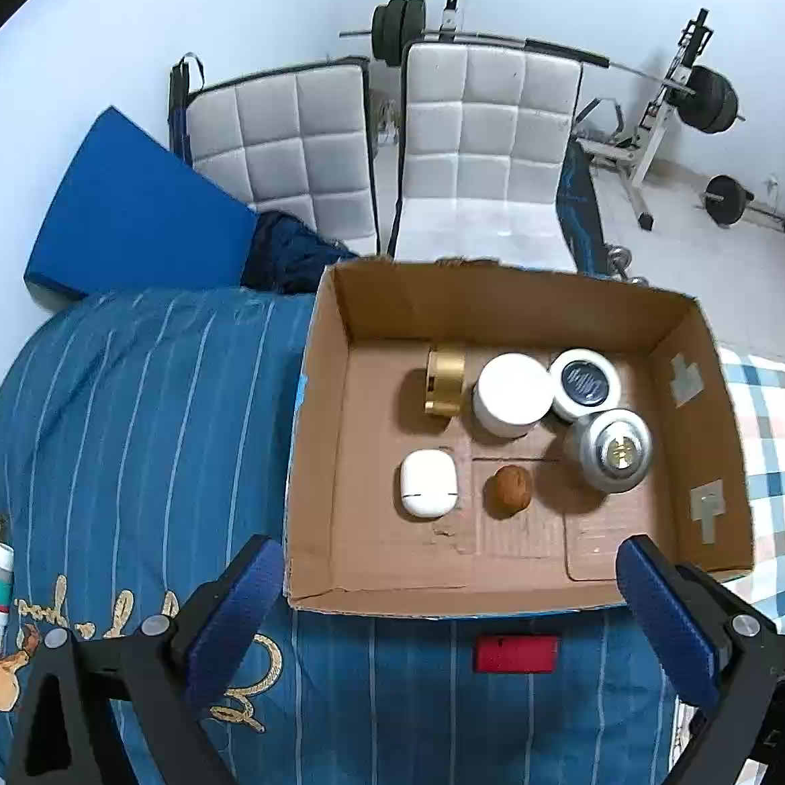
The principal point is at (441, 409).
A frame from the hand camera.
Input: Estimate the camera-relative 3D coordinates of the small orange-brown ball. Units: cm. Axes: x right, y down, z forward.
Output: 5.4, 5.8, 34.0
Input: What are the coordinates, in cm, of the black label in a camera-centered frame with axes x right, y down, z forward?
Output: 12.9, -3.3, 37.8
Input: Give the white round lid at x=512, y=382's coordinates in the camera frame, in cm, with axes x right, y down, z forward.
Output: 5.7, -3.1, 36.2
